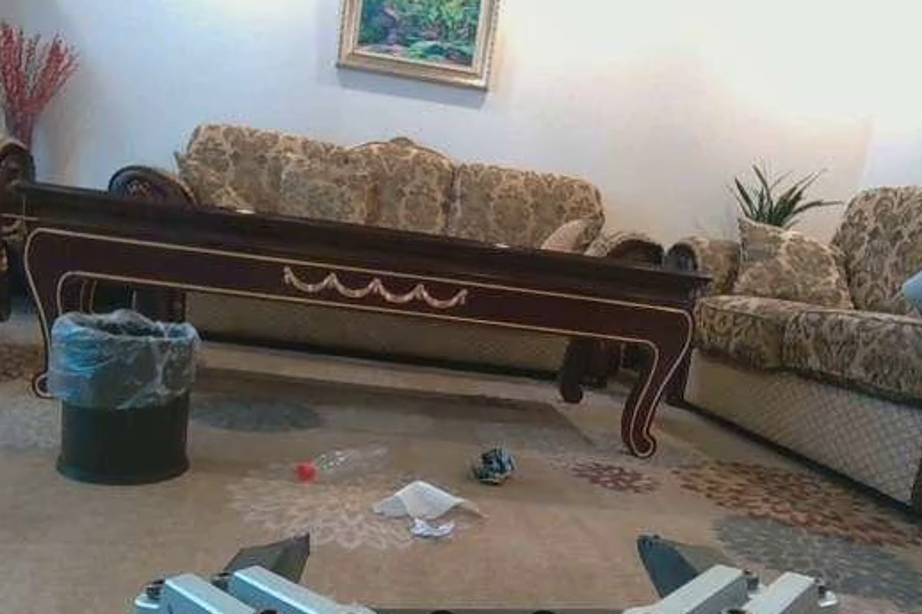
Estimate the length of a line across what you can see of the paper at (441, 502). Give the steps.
True size: about 16.6 cm
Edges: (388, 497), (475, 506)
Size in pixels = sqrt((475 - 388)^2 + (506 - 497)^2) = 87 px
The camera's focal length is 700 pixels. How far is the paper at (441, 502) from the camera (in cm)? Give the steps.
Distance from the camera = focal length * true size / size in pixels = 700 * 16.6 / 87 = 133.6 cm
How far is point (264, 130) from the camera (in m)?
3.637
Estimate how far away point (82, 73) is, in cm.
350.1
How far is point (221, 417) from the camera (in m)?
1.767
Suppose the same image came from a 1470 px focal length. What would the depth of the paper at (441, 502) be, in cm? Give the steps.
Distance from the camera = focal length * true size / size in pixels = 1470 * 16.6 / 87 = 280.5 cm
